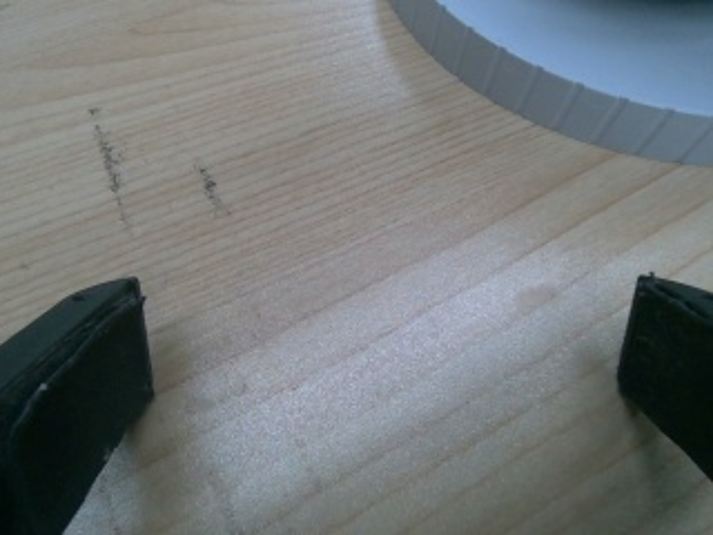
Find out if the spot at (368, 326) is farther than 7.8 in from the camera no
Which is the more distant of the spot at (186, 76) and the spot at (362, 326)? Use a full sentence. Depth comparison of the spot at (186, 76) and the spot at (362, 326): the farther is the spot at (186, 76).
Quick check: how far is the spot at (277, 179) from the spot at (232, 201)? Use a full sentence. Taking depth into account, the spot at (277, 179) and the spot at (232, 201) are 0.5 in apart.
